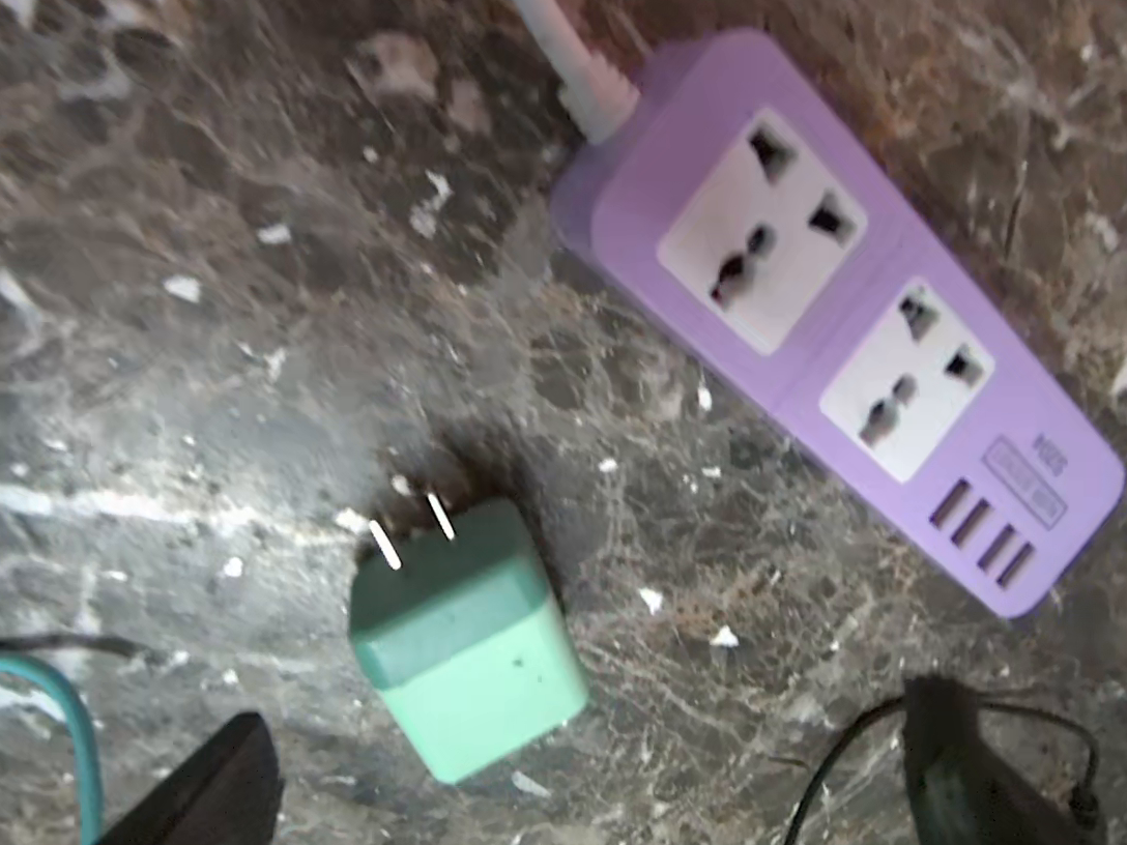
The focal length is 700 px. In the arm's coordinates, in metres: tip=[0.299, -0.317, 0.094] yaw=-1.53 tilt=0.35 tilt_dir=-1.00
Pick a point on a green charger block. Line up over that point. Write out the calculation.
Green charger block: pixel (455, 623)
Spot straight below the gripper: (493, 493)
Offset right in the image ≈ -0.013 m
Offset up in the image ≈ -0.016 m
Image right, in the arm's axes = (cos(yaw), sin(yaw)) = (cos(-1.53), sin(-1.53)) = (0.041, -0.999)
Image up, in the arm's axes = (-sin(yaw), cos(yaw)) = (0.999, 0.041)
Move = offset right × image right + offset up × image up = -0.013 × (0.041, -0.999) + (-0.016) × (0.999, 0.041) = (-0.017, 0.012) m
New position = tip + move = (0.299, -0.317) + (-0.017, 0.012) = (0.282, -0.305) m
Distance to move = √((-0.017)² + 0.012²) = 0.021 m
Lined up already (within 0.02 m)? 0.021 ≥ 0.02, so no
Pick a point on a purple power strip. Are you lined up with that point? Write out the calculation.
Purple power strip: pixel (1014, 490)
Spot straight below the gripper: (493, 493)
Offset right in the image ≈ 0.123 m
Offset up in the image ≈ -0.005 m
Image right, in the arm's axes = (cos(yaw), sin(yaw)) = (cos(-1.53), sin(-1.53)) = (0.041, -0.999)
Image up, in the arm's axes = (-sin(yaw), cos(yaw)) = (0.999, 0.041)
Move = offset right × image right + offset up × image up = 0.123 × (0.041, -0.999) + (-0.005) × (0.999, 0.041) = (0.000, -0.123) m
New position = tip + move = (0.299, -0.317) + (0.000, -0.123) = (0.299, -0.440) m
Distance to move = √(0.000² + (-0.123)²) = 0.123 m
Lined up (within 0.02 m)? 0.123 ≥ 0.02, so no
